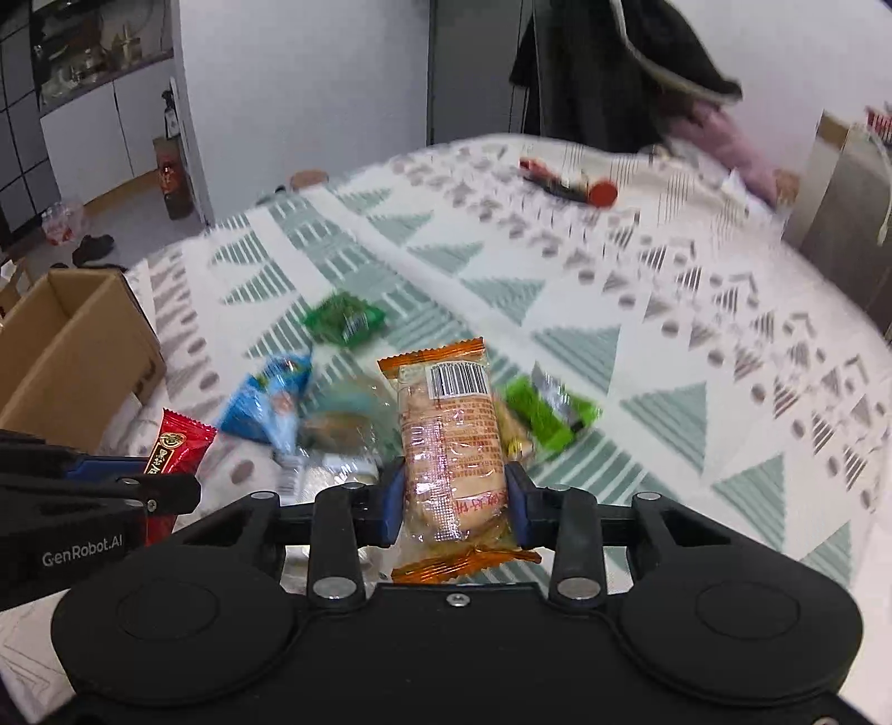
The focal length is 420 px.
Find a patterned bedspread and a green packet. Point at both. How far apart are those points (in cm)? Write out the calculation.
Patterned bedspread: at (738, 381), depth ≈ 27.5 cm
Green packet: at (345, 320), depth ≈ 29.2 cm
Offset in the image plane ≈ 30.6 cm
Depth offset = 29.2 − 27.5 = 1.7 cm
Straight-line distance = √(offset in the image plane² + depth offset²) = √(30.6² + 1.7²) = 30.6 cm
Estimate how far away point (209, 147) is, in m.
1.045
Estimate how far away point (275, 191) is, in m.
1.299
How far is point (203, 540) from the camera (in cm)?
6.8
